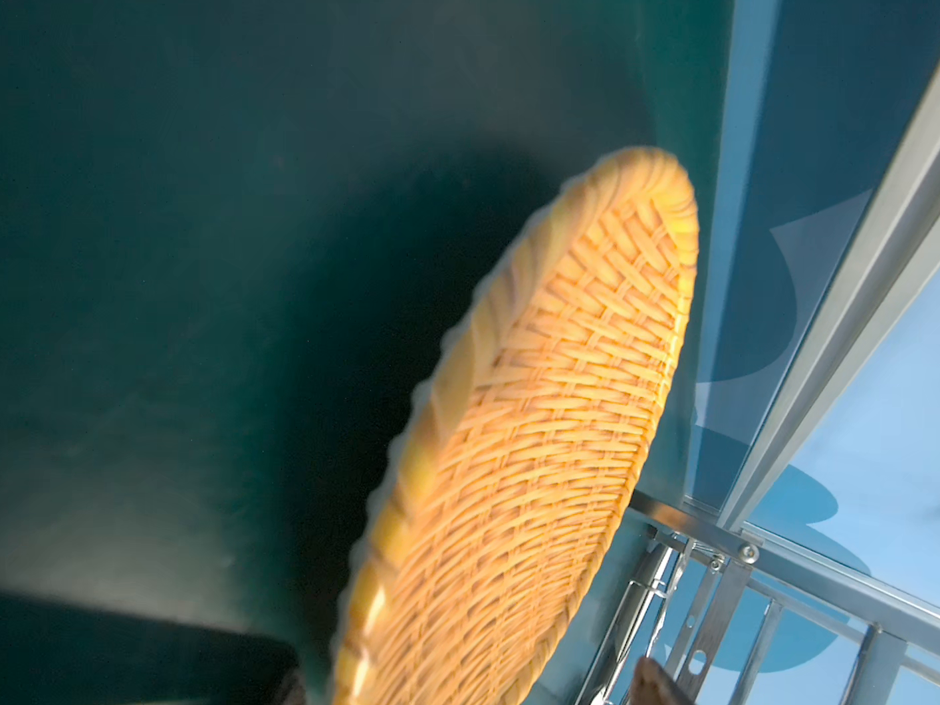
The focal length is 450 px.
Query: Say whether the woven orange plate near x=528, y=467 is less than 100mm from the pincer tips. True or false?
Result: True
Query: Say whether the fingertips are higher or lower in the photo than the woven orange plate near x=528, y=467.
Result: Lower
